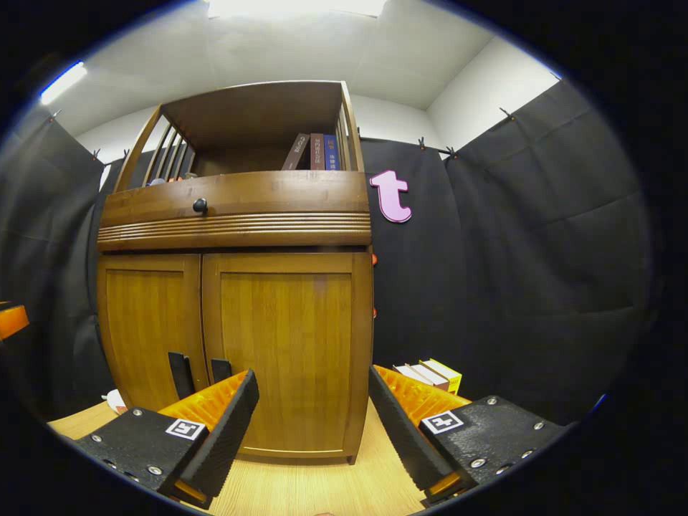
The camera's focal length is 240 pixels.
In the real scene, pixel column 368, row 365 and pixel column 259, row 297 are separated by 0.23 m, point to point.
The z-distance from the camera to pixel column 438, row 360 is 0.93 m.
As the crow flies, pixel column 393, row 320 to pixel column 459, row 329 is 0.36 m.
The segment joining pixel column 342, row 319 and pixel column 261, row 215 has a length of 0.24 m.
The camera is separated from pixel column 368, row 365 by 0.35 m.
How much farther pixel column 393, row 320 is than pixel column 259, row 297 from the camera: 0.59 m.
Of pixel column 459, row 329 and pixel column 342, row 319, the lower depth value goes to pixel column 342, row 319.
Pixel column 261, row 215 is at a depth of 0.35 m.
